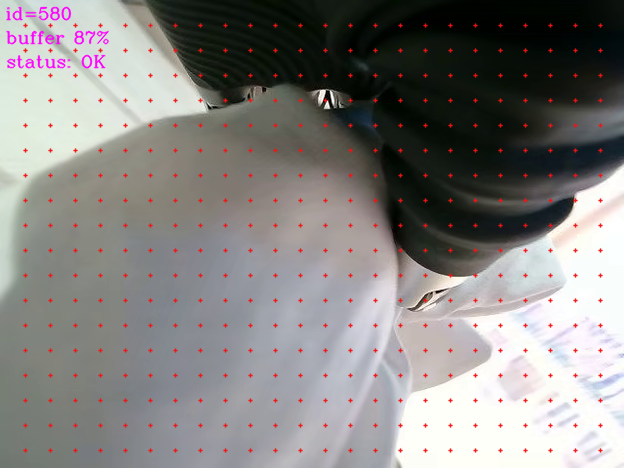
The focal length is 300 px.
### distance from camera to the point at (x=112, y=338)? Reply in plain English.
It's roughly 7.4cm from the lens.

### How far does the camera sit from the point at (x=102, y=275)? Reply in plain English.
Estimated at 7.7cm.

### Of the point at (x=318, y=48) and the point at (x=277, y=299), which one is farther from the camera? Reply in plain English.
It would be the point at (x=277, y=299).

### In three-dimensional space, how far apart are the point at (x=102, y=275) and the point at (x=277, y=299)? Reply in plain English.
approx 4.4cm

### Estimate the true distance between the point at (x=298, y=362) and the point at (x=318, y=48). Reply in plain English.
It's about 7.9cm.

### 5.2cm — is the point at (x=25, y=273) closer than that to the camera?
Nope.

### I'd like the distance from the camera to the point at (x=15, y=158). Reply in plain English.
27.7cm or so.

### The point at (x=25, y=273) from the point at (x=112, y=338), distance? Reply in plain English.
Around 3.3cm.

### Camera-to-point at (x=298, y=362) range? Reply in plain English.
It's about 8.8cm away.

